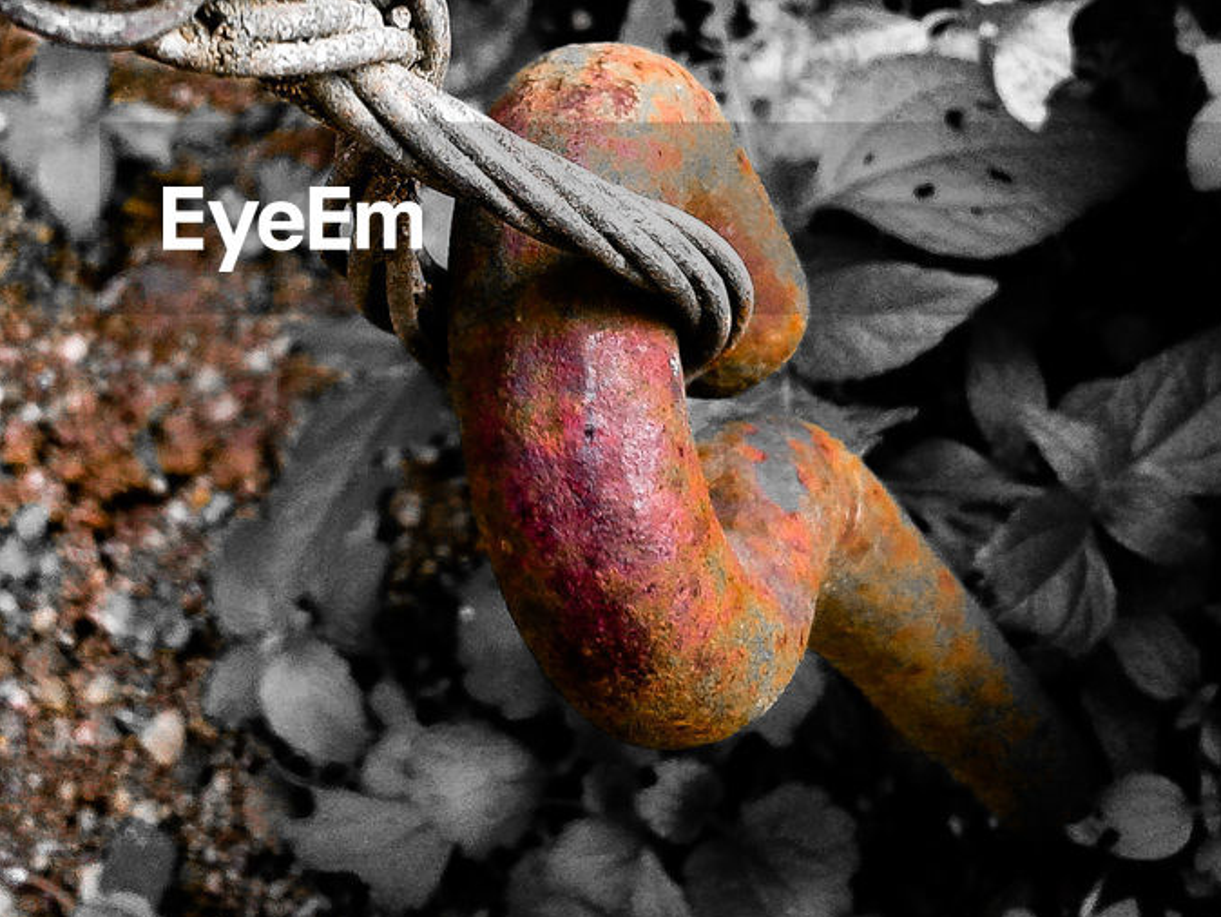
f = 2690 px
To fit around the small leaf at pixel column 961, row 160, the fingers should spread 4 cm.
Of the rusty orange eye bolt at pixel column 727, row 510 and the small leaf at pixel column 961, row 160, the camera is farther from the small leaf.
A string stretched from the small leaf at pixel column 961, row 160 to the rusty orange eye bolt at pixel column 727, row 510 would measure 16 cm.
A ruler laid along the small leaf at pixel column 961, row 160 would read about 6 cm.
